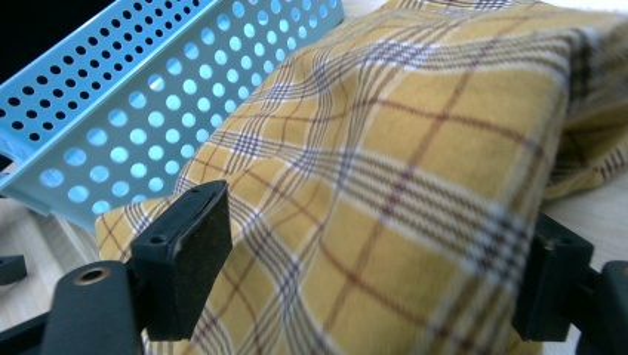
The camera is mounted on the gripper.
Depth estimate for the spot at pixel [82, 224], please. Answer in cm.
18.6 centimeters

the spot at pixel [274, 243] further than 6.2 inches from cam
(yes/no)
no

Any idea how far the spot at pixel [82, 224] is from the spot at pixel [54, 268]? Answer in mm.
86 millimeters

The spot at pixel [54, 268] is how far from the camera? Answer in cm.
23.6 centimeters

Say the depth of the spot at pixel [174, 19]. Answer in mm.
369 millimeters

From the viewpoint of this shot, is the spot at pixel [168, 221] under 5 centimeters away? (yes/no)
no

